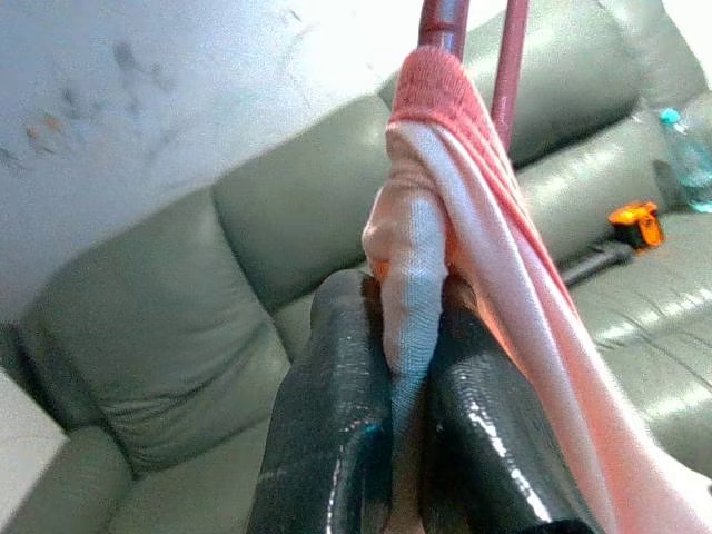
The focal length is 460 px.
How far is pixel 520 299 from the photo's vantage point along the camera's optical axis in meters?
0.076

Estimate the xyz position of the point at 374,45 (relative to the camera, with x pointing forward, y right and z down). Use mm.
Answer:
(1088, 37, -539)

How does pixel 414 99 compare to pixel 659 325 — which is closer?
pixel 414 99

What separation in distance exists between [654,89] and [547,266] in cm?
118.3

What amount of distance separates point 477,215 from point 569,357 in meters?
0.032

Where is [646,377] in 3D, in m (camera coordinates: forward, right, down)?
(0.741, 0.478, 0.185)

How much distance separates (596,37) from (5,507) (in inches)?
62.43

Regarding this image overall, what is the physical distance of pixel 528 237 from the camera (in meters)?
0.082

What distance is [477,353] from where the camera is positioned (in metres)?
0.064

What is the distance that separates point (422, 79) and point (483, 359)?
0.051 metres

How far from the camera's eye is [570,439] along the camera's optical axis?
7.7 cm

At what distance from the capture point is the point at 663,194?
39.53 inches

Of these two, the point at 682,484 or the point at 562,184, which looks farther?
the point at 562,184

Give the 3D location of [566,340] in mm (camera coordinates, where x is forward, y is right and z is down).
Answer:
(81, 38, 14)

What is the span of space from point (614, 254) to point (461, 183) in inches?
40.06

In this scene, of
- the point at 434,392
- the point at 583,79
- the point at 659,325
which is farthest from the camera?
the point at 583,79

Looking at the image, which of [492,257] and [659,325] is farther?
[659,325]

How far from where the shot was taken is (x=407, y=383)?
0.065 meters

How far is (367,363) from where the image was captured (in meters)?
0.061

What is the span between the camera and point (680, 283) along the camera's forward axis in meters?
0.851

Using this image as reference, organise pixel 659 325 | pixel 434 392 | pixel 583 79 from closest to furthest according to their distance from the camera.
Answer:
pixel 434 392 → pixel 659 325 → pixel 583 79

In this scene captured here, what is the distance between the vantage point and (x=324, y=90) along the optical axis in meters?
1.109
